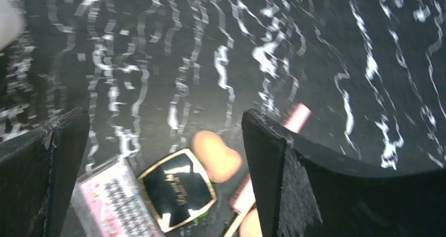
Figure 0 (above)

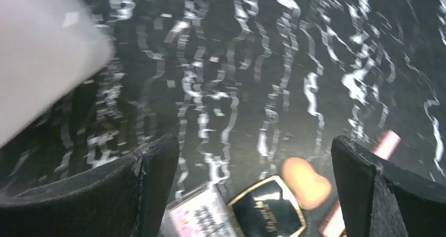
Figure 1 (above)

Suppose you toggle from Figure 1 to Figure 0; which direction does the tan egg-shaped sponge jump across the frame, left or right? Left.
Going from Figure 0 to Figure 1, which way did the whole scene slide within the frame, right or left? Right.
